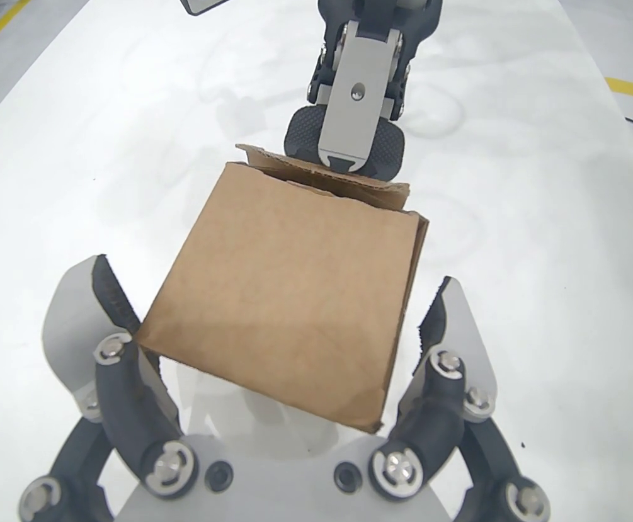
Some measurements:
Estimate the camera's range to the carton near x=280, y=224. No need to be exact.

The camera sees the carton near x=280, y=224 at a depth of 11 cm.

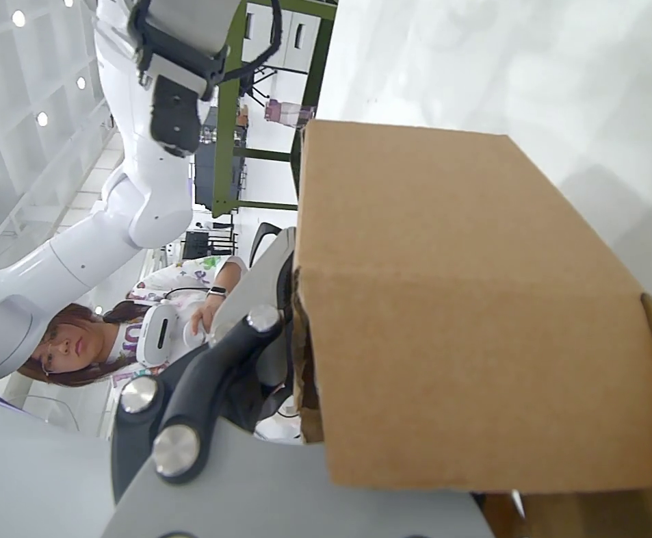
Estimate the camera's range to the carton near x=466, y=316. No need to be exact.

The camera sees the carton near x=466, y=316 at a depth of 7 cm.

